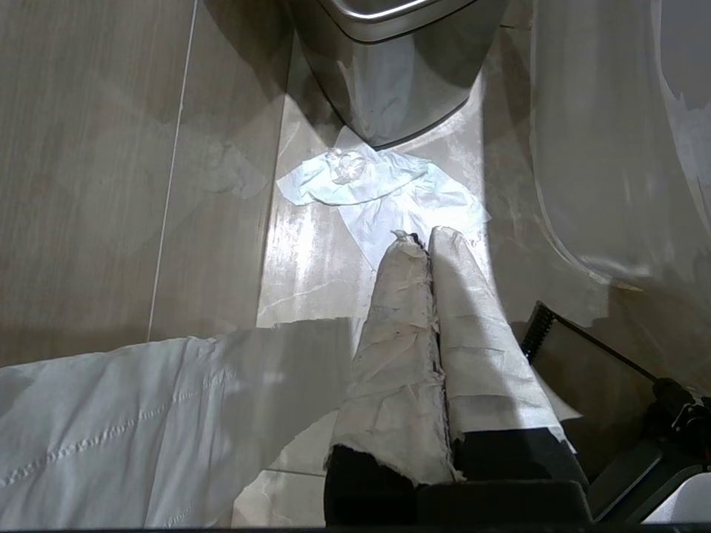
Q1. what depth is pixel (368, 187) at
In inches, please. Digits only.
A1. 25.3

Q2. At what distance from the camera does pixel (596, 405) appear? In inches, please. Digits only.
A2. 24.4

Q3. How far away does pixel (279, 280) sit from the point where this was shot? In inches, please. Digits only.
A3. 25.5

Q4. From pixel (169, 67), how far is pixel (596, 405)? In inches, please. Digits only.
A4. 24.3

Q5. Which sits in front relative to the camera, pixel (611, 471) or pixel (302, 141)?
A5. pixel (611, 471)

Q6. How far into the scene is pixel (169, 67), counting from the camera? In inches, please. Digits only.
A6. 14.1

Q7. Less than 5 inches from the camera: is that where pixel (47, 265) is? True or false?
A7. False

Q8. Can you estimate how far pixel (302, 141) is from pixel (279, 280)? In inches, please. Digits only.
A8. 7.5

